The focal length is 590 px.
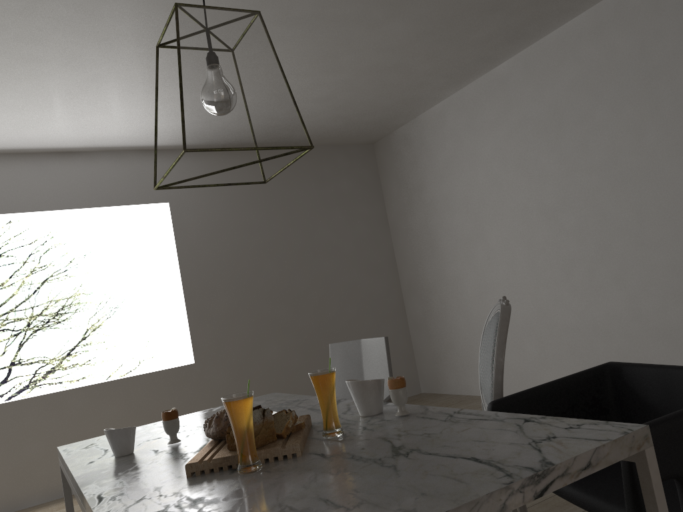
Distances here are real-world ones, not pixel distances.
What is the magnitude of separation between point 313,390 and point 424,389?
110 cm

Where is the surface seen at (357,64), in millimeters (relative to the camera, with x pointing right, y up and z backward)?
(98, 1202, -3709)

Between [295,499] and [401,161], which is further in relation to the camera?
[401,161]

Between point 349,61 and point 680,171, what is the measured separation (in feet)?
6.49

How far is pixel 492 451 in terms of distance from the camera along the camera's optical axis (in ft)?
3.56

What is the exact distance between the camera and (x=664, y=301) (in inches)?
131

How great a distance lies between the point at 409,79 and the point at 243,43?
2.93 meters

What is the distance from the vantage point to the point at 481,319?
4.64 meters

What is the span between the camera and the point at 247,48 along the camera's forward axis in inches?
54.2

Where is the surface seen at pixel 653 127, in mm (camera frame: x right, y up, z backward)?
(1726, 714, -3275)

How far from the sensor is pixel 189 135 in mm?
1242

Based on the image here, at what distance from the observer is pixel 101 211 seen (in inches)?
176

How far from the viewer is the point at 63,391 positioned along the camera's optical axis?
4.04 m

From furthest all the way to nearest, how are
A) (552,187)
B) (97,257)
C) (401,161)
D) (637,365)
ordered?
(401,161) → (97,257) → (552,187) → (637,365)

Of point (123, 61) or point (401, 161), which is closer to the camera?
point (123, 61)

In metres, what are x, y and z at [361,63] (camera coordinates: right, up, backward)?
(0.13, 1.21, -3.70)

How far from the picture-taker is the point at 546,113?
3880 mm

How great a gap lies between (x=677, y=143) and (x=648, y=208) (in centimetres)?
38

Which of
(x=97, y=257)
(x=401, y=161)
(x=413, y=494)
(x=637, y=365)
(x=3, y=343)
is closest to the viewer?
(x=413, y=494)

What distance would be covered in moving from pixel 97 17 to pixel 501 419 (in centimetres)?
245

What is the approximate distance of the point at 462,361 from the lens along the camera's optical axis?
4.89 metres

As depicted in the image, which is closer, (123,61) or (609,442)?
(609,442)

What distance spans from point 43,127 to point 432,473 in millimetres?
3655
